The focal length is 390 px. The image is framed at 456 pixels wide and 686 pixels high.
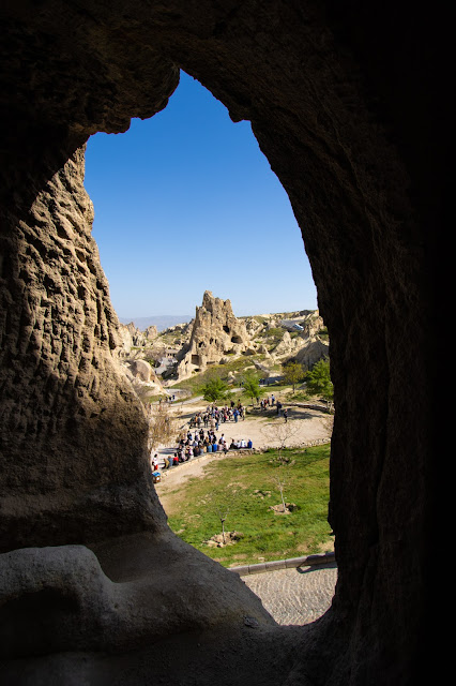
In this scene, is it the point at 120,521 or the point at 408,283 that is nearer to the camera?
the point at 408,283

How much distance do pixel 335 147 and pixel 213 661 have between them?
444 cm

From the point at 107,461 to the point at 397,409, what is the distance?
3931 mm

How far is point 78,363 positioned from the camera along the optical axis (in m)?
4.84

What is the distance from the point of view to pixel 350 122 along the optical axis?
6.39 feet

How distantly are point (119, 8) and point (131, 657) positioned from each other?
4985 mm

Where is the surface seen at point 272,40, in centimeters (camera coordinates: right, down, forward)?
(24, -160, 207)

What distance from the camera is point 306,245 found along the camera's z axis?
3.47 meters

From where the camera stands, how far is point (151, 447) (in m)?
19.4

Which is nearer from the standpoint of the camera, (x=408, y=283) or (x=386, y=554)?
(x=408, y=283)

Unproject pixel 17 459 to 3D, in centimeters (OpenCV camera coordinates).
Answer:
(-237, 131, 441)

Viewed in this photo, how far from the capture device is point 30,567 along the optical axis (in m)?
3.12

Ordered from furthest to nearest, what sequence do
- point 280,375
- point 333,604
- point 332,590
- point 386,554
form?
point 280,375 → point 332,590 → point 333,604 → point 386,554

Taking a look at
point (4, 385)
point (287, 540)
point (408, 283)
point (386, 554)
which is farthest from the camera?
point (287, 540)

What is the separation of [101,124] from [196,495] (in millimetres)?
15807

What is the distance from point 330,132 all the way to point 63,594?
3990mm

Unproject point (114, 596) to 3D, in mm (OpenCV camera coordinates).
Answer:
(-1052, 2337, 3607)

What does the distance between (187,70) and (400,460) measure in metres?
3.17

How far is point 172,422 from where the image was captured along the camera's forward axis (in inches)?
1128

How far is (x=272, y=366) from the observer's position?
4922 cm

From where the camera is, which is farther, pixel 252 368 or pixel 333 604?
pixel 252 368

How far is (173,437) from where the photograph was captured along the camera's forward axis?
82.8 feet

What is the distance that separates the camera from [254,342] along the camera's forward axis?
2429 inches
